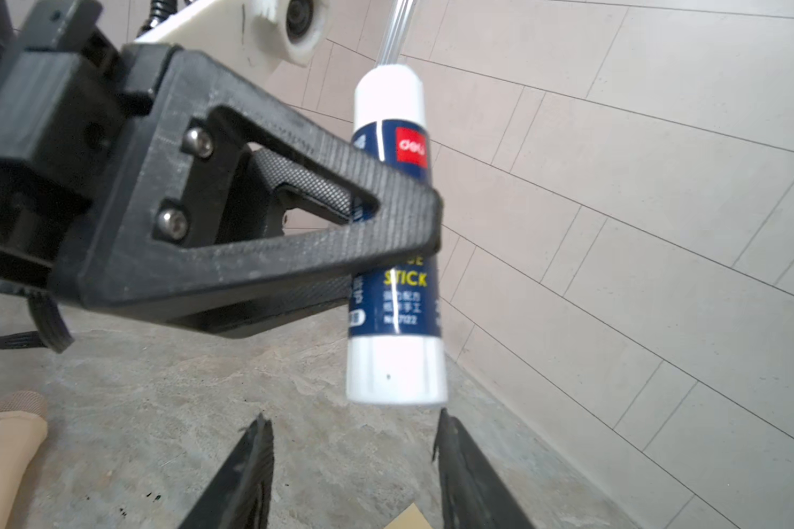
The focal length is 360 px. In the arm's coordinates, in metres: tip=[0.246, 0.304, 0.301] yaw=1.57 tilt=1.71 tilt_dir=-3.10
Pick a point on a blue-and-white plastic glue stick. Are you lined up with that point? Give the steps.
Blue-and-white plastic glue stick: at (395, 345)
Spot straight below the gripper: (349, 439)
Error right in the image ≈ 0.003 m
Error up in the image ≈ 0.000 m
Image right, in the arm's axes = (cos(yaw), sin(yaw)) = (cos(1.57), sin(1.57)) = (0.001, 1.000)
Image up, in the arm's axes = (-sin(yaw), cos(yaw)) = (-1.000, 0.001)
Move = error right · image right + error up · image up = 0.003 · (0.001, 1.000) + 0.000 · (-1.000, 0.001) = (0.000, 0.003) m
New position = tip + move = (0.246, 0.304) + (0.000, 0.003) = (0.246, 0.307) m
Distance to move = √(0.000² + 0.003²) = 0.003 m
Lined up (within 0.02 m)? 0.003 < 0.02, so yes
